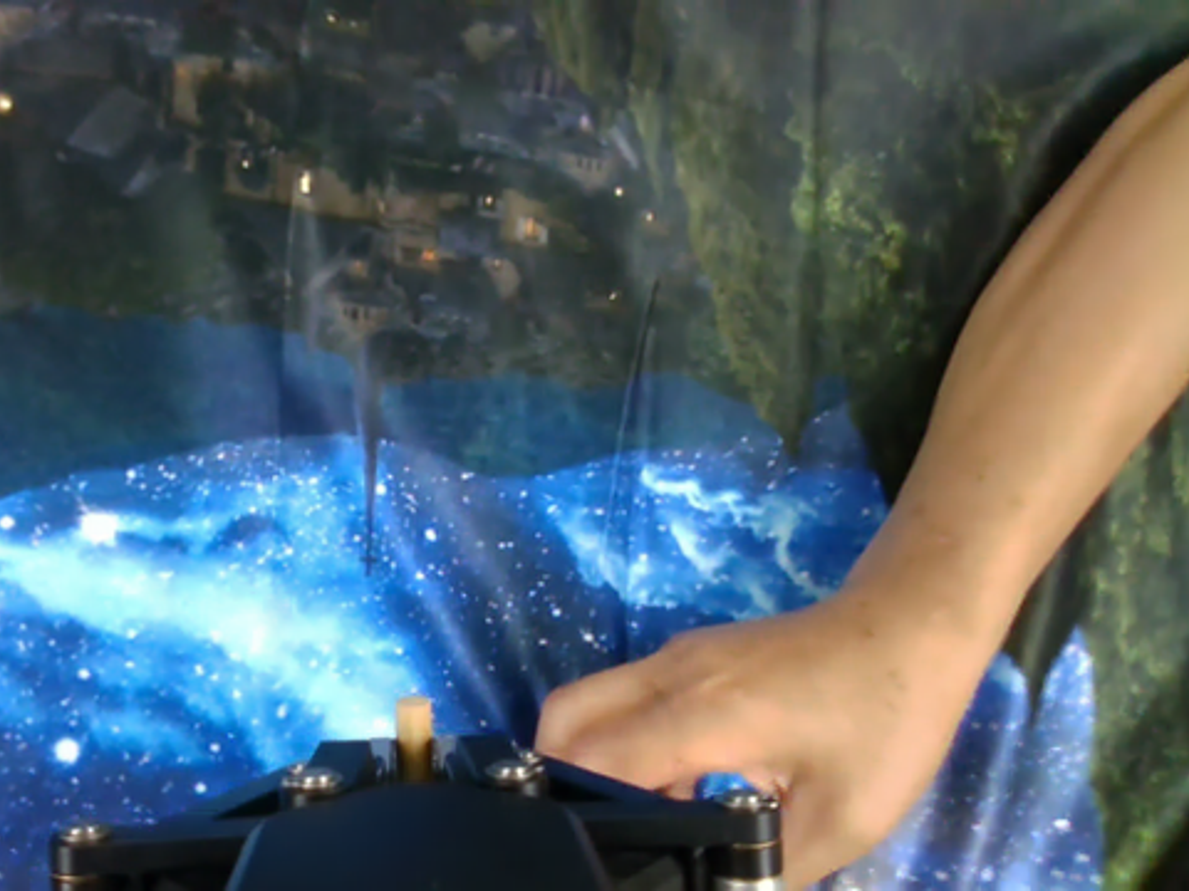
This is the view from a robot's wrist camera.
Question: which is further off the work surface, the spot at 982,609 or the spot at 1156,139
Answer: It's the spot at 982,609.

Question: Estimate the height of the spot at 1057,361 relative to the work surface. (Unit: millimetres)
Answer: It's 81 mm up.

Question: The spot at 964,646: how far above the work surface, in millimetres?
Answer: Its height is 110 mm.

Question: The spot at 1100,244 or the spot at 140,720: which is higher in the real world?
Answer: It's the spot at 1100,244.

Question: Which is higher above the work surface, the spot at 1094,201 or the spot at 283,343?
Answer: The spot at 1094,201 is higher.

